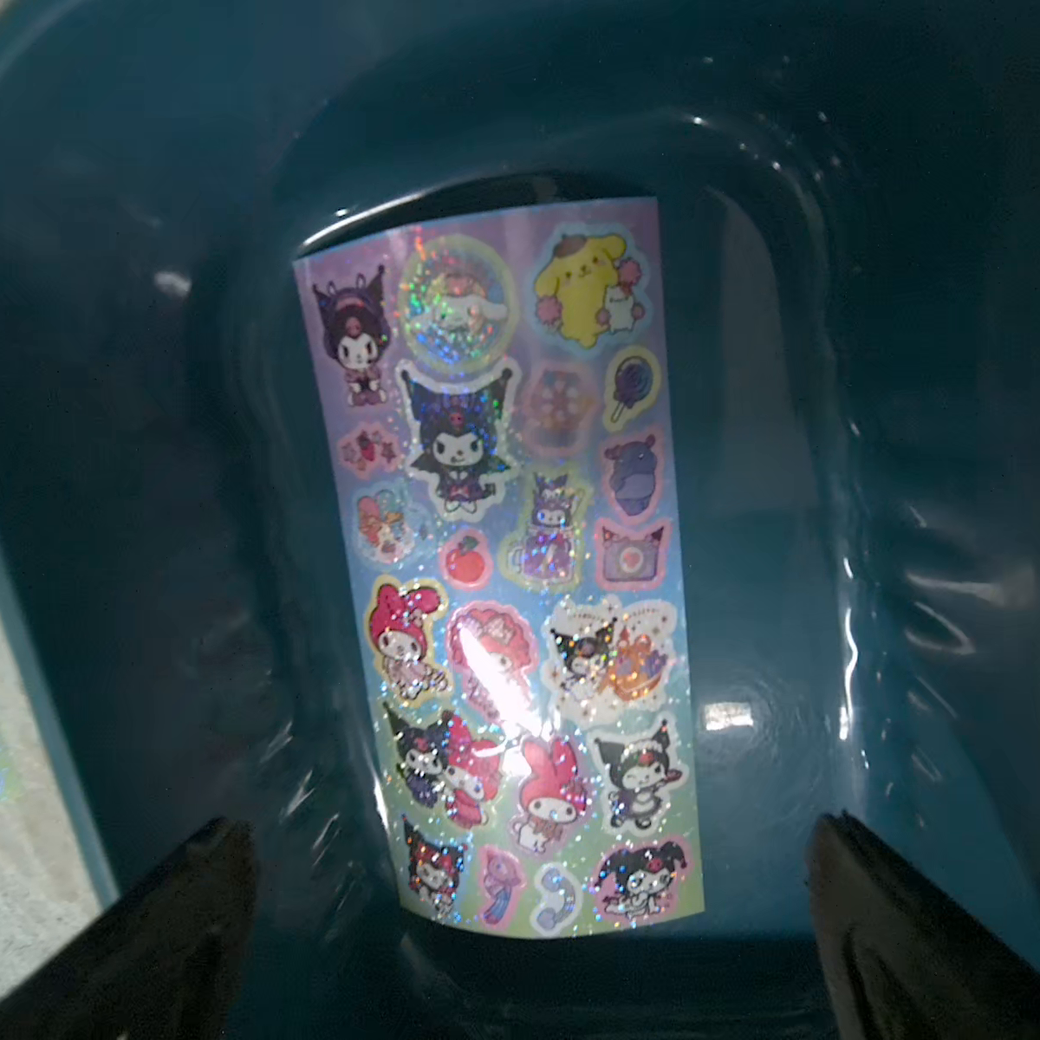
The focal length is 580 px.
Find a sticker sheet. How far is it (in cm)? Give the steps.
Position in the image: (490, 322)
Edges: (472, 216), (568, 936)
Size in pixels = sqrt((568 - 472)**2 + (936 - 216)**2) = 726 px
Real size ~ 17.3 cm
Depth = focal length * real size / size in pixels = 580 * 17.3 / 726 = 13.8 cm
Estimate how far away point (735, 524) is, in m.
0.133
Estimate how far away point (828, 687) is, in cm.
13.9
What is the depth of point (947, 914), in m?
0.072
